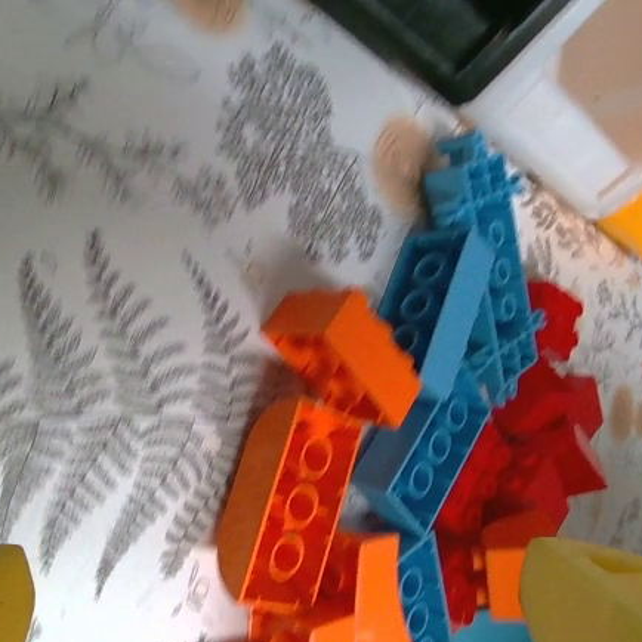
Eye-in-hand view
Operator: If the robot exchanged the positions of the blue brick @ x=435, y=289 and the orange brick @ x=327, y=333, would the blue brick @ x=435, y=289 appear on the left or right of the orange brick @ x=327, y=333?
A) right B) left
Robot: B
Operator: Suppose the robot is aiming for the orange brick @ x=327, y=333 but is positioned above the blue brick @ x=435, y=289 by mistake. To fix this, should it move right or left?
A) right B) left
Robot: B
